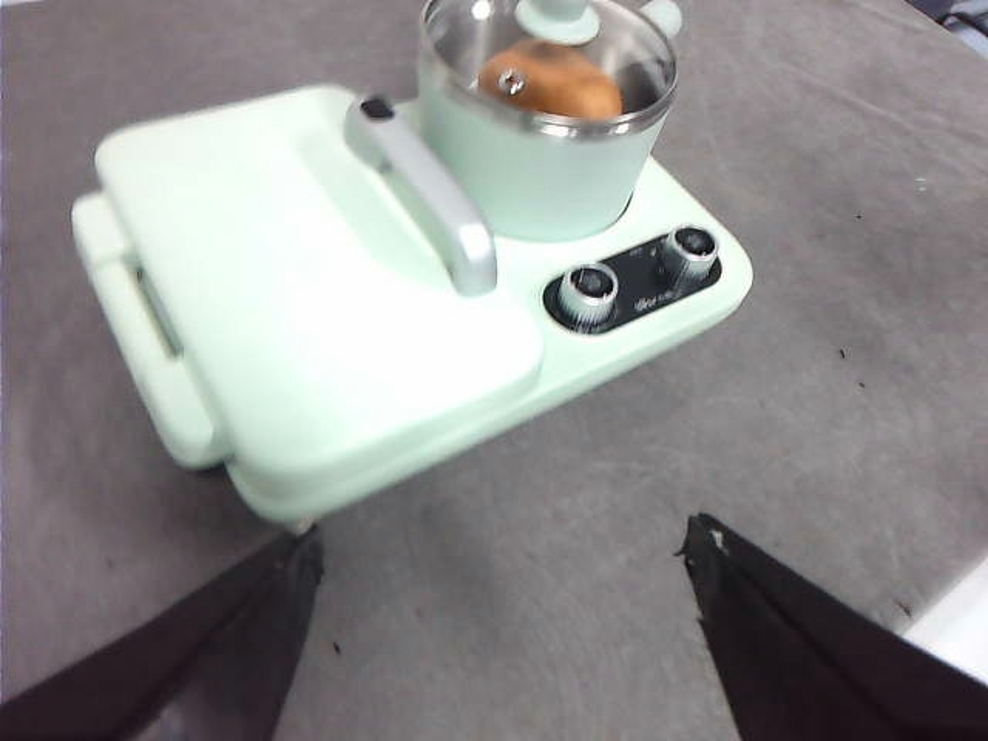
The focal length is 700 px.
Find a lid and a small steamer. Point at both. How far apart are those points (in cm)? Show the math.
Lid: at (551, 37), depth ≈ 41.7 cm
Small steamer: at (533, 162), depth ≈ 39.5 cm
Offset across the image ≈ 8.1 cm
Depth offset = 41.7 - 39.5 = 2.2 cm
Total distance = √(offset across the image² + depth offset²) = √(8.1² + 2.2²) = 8.4 cm
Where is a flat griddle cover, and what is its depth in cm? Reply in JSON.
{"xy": [311, 278], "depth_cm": 36.5}
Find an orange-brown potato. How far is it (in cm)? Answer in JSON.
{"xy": [551, 85], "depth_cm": 41.7}
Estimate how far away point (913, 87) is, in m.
0.721
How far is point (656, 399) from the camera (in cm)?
46.5
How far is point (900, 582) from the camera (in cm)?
41.8
